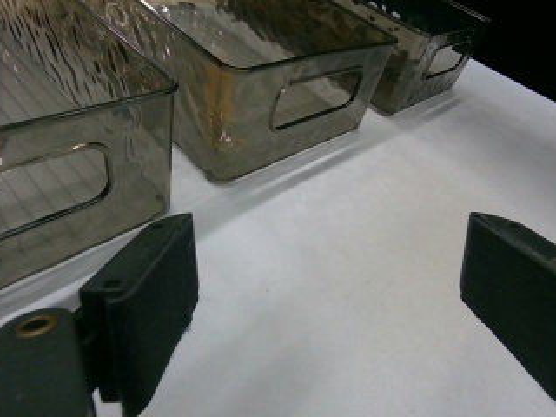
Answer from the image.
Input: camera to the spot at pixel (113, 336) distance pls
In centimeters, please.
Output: Its depth is about 6.6 centimeters.
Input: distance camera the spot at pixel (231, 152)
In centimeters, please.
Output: I'd say 21.9 centimeters.
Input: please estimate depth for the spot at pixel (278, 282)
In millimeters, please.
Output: The depth is 195 millimeters.
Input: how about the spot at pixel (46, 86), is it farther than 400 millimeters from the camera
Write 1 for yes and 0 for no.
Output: 0
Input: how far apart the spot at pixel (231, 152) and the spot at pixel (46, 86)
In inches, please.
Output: My estimate is 5.8 inches.
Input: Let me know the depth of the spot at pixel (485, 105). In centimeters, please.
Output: Depth: 41.6 centimeters.
